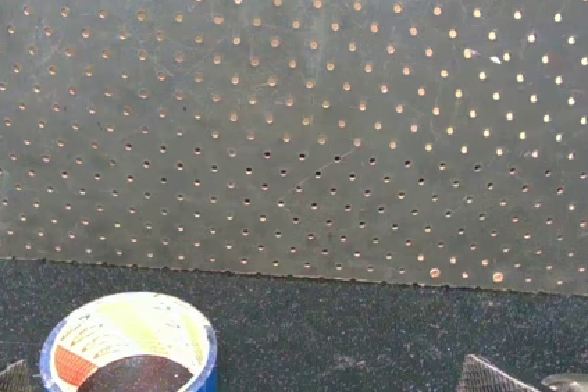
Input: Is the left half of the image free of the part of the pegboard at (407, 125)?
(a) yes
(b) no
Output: (a) yes
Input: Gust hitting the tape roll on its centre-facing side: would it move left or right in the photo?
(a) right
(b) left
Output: (b) left
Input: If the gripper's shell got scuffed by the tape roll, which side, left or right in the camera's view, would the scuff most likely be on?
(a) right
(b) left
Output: (b) left
